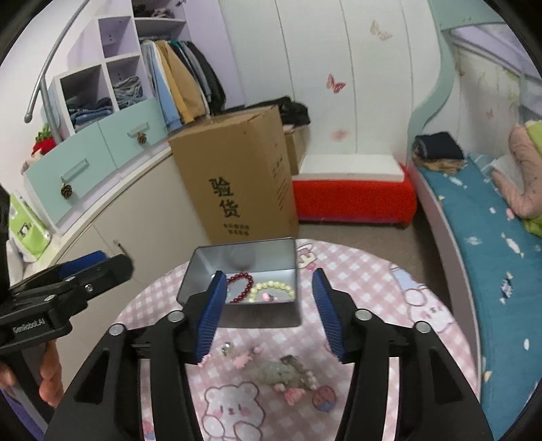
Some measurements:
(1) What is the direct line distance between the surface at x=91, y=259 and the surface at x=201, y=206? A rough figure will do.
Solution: 936 mm
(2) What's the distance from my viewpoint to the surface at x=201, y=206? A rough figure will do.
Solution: 1060 mm
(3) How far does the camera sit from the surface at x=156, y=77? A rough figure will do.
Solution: 754 mm
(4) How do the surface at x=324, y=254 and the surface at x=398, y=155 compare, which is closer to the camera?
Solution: the surface at x=324, y=254
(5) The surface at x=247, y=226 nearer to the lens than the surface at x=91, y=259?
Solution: nope
